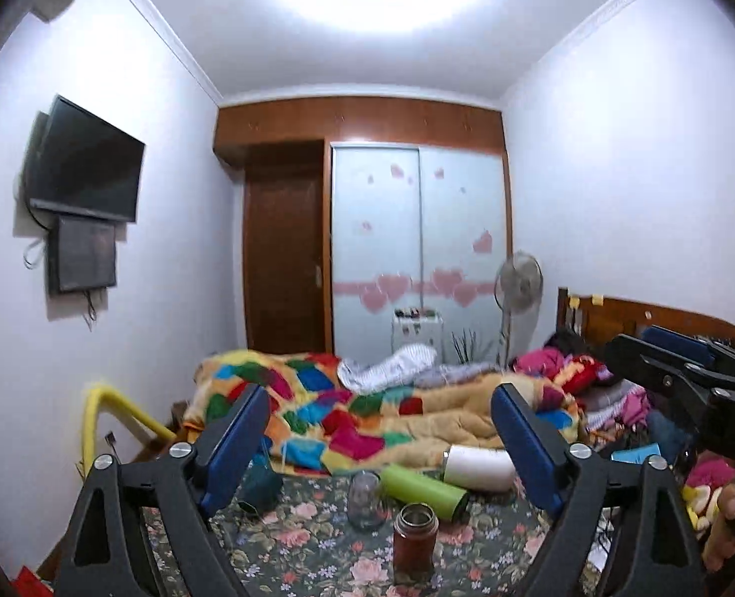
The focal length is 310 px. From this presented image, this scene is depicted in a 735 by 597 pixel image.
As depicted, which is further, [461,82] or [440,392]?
[461,82]

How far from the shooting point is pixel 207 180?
2223 millimetres

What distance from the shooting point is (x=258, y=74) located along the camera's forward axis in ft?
6.137

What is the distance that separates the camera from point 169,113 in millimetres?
1448

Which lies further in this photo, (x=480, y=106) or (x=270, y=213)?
(x=270, y=213)

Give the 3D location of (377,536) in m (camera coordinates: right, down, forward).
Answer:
(0.011, 0.399, 0.402)

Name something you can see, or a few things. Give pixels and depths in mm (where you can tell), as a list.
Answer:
- clear glass (363,494)
- green bottle (422,489): 456 mm
- white bottle (478,467): 478 mm
- dark teal cup (261,483): 466 mm

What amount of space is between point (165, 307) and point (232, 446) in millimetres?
2031

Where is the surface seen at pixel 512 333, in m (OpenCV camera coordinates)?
(1.261, 0.300, 2.460)

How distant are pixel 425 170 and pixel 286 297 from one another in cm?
178.7

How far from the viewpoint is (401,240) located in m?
2.423

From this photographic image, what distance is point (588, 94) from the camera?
1.144 metres

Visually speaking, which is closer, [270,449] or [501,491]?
[501,491]

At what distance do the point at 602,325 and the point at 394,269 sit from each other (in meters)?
1.594

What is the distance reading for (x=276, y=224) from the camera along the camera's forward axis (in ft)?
9.702

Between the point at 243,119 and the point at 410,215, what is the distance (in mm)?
1714

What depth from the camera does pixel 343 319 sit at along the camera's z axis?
246.3cm

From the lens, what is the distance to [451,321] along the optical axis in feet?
8.101
